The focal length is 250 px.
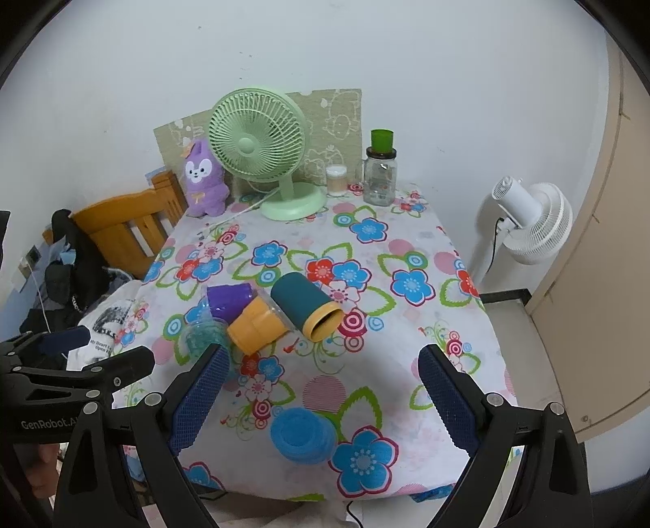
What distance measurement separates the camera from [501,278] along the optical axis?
3.522 ft

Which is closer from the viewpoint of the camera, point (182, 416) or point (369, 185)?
point (182, 416)

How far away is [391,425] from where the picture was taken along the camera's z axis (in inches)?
10.64

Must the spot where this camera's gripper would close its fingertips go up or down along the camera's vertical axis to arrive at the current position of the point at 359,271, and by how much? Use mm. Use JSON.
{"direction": "up", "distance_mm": 49}

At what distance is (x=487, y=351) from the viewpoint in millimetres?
317

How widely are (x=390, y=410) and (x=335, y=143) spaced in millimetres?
637

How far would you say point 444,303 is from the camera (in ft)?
1.28

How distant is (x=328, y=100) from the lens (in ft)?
1.72

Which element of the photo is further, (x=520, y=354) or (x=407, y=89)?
(x=520, y=354)

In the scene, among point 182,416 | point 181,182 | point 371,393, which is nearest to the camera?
point 182,416

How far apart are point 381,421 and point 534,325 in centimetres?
140.2

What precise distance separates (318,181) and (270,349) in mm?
525

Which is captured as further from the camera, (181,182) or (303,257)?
(181,182)

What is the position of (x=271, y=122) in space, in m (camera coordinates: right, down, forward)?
(-0.092, -0.274, 0.375)

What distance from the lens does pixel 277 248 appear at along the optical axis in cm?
52.1

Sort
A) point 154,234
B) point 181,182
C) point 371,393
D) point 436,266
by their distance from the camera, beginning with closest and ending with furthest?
point 371,393 < point 436,266 < point 181,182 < point 154,234

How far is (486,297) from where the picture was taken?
46.21 inches

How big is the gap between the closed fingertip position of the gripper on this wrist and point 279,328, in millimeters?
221

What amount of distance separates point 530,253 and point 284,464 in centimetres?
77.8

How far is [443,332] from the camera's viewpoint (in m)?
0.35

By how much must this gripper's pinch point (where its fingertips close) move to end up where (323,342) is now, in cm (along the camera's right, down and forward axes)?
(-0.1, 6.0, 23.5)

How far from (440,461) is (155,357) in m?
0.47

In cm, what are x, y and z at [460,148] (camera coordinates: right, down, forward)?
(41.5, -39.4, 60.2)

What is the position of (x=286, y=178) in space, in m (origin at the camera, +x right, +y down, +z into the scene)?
(-0.091, -0.243, 0.578)

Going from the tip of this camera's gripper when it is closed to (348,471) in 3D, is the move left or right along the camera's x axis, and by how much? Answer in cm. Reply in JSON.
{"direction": "right", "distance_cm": 2.9}

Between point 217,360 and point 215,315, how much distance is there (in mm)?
274

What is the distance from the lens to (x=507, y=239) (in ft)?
2.08
